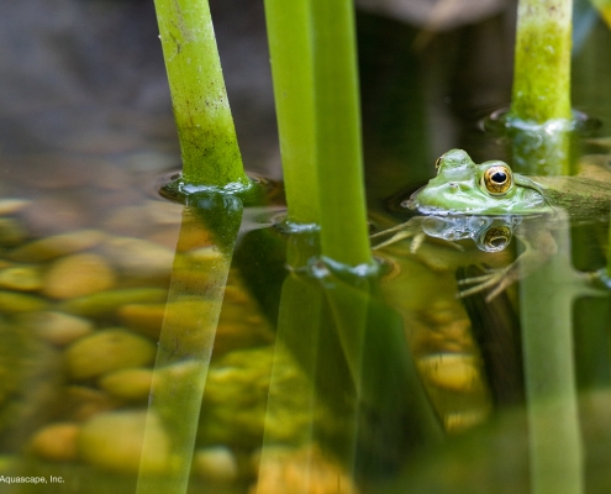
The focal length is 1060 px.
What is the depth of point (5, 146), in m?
0.621
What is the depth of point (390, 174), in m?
0.613
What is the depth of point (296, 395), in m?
0.397
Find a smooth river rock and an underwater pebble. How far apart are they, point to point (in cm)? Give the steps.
Smooth river rock: pixel (125, 442), depth ≈ 37.5 cm
Underwater pebble: pixel (112, 300), depth ≈ 44.6 cm
Gap in the image plane ≈ 5.0 cm
Depth gap = 44.6 - 37.5 = 7.1 cm
Distance = √(gap in the image plane² + depth gap²) = √(5.0² + 7.1²) = 8.7 cm
